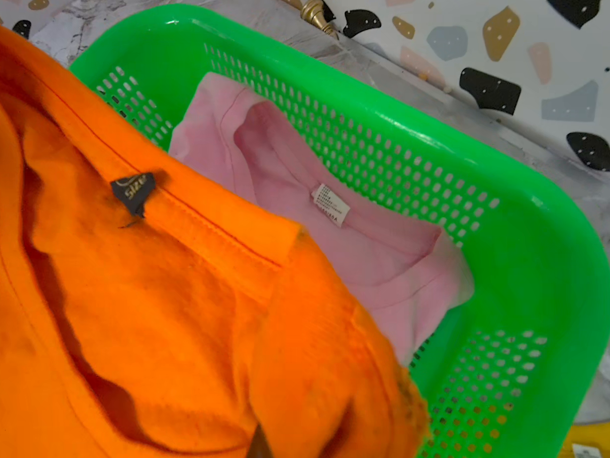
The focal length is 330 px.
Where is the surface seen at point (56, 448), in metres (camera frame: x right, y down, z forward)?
(-0.099, 0.082, 0.125)

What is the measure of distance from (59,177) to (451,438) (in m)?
0.230

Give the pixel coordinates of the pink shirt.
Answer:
(366, 249)

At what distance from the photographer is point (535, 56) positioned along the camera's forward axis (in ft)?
0.911

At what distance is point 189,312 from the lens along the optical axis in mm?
118

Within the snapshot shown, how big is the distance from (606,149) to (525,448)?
0.846 ft

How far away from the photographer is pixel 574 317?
164mm

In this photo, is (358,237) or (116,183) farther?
(358,237)

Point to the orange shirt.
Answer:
[82,337]

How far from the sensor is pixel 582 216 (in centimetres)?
17.8

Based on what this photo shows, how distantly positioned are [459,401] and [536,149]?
227 millimetres

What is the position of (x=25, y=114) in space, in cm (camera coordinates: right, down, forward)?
(-12.3, -4.7, 14.4)

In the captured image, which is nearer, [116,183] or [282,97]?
[116,183]

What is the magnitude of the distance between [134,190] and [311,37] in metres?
0.326

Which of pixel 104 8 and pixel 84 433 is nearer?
pixel 84 433

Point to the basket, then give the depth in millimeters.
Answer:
(556, 279), 179 millimeters

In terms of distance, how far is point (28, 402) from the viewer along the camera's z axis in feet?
0.435

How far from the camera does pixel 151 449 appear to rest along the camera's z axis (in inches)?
4.31

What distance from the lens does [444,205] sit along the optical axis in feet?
0.752

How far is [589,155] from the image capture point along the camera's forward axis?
0.300 metres
